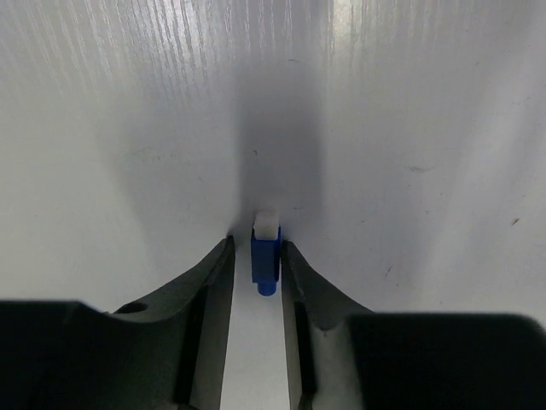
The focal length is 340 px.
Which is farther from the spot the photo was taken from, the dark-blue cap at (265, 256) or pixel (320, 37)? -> The dark-blue cap at (265, 256) is the farther one.
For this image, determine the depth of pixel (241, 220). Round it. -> Roughly 14 cm from the viewpoint.
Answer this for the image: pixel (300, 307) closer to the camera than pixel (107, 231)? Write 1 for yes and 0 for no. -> 1
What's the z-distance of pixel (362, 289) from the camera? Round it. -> It's 16 cm away.
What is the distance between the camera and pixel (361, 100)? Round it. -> Depth: 12 cm.
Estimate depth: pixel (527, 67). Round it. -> Approximately 11 cm.
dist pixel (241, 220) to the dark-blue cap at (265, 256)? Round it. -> It comes to 2 cm.
